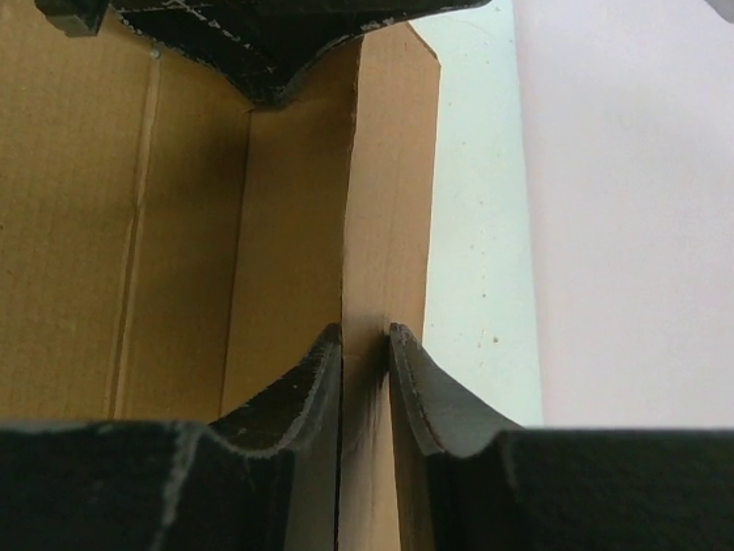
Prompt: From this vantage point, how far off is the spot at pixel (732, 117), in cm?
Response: Around 51.1 cm.

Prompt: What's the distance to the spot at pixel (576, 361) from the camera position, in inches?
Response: Around 26.2 in.

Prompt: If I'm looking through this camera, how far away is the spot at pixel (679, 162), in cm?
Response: Around 54.5 cm.

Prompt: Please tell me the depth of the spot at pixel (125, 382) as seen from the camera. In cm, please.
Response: Around 17.3 cm.

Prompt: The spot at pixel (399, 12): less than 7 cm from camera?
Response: Nope.

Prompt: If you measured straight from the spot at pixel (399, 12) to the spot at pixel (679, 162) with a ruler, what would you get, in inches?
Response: Around 21.7 in.

